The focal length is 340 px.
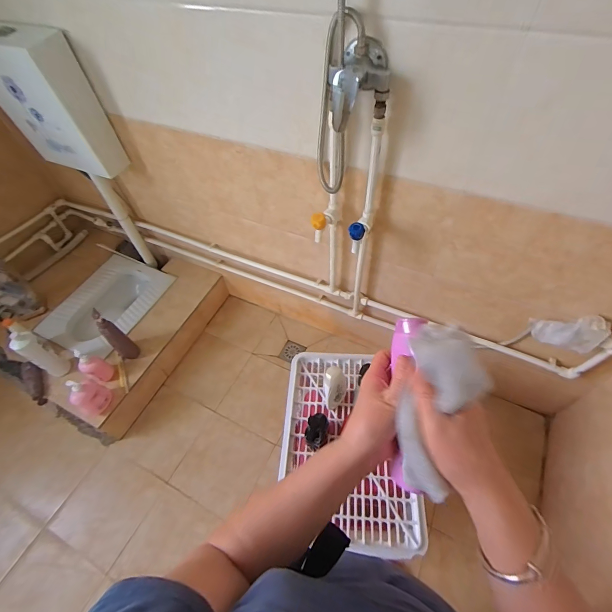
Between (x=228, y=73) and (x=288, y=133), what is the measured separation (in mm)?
200

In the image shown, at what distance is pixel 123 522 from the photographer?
129.8 centimetres

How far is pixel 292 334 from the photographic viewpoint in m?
1.721

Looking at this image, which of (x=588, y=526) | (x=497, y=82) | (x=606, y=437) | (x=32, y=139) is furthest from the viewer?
(x=32, y=139)

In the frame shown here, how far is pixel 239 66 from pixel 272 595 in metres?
0.996

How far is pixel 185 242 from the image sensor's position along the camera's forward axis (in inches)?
66.58

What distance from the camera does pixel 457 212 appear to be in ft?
2.730

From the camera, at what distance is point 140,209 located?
154.3 cm

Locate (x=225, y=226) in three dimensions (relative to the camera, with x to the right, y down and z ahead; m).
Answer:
(-0.337, -0.335, 1.424)

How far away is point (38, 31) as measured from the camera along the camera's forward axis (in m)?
0.932

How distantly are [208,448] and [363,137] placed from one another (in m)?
1.301

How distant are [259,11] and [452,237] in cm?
67.5

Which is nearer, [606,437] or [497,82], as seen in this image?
[497,82]

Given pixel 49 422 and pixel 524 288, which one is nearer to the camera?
pixel 524 288

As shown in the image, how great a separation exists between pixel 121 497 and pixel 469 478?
152.7 centimetres

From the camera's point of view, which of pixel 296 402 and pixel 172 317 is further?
pixel 172 317

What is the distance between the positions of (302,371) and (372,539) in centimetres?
44.6

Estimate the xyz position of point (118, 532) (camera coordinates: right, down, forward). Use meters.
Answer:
(-0.710, 0.859, 1.280)

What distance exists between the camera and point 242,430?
1.448 metres

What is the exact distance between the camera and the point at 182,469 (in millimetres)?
1390

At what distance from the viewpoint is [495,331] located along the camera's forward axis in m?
1.148

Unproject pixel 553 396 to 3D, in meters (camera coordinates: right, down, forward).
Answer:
(0.929, 0.339, 1.268)

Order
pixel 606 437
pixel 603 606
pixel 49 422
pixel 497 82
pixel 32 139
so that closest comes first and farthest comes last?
pixel 497 82, pixel 603 606, pixel 606 437, pixel 32 139, pixel 49 422
